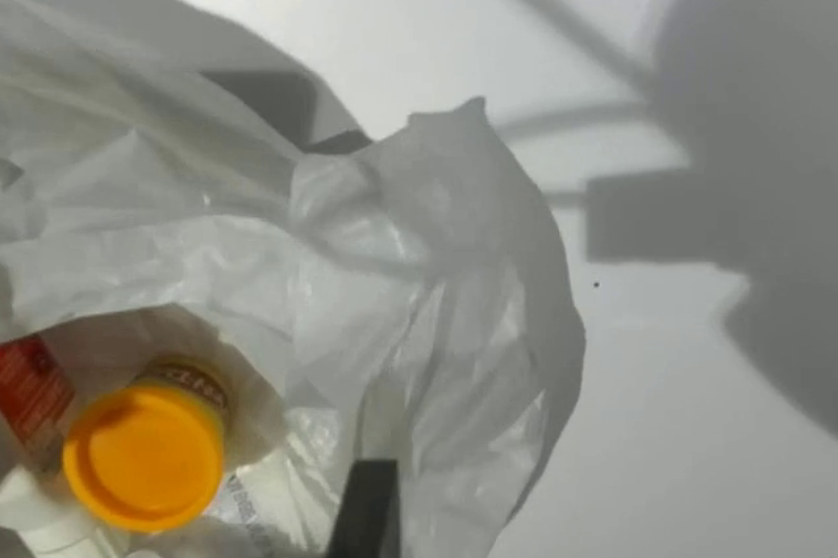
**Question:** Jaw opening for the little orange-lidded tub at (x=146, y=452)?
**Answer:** 0.059 m

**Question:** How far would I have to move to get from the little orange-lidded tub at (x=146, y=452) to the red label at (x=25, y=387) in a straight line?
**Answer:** 0.048 m

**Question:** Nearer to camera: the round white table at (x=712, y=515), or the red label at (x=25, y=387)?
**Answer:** The red label

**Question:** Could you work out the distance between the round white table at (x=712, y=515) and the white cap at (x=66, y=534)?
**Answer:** 0.259 m

